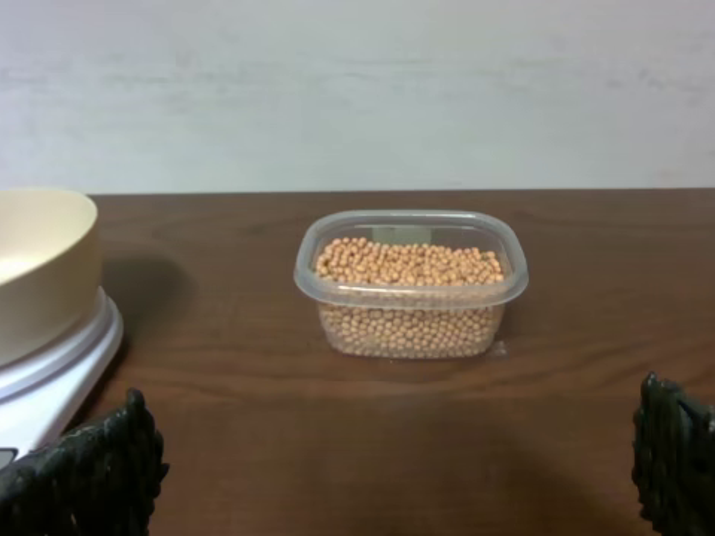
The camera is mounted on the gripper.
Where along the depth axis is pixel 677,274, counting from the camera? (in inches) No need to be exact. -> 17
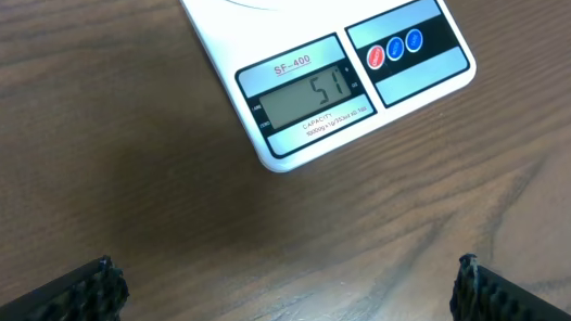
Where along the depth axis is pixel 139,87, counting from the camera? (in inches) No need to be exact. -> 8
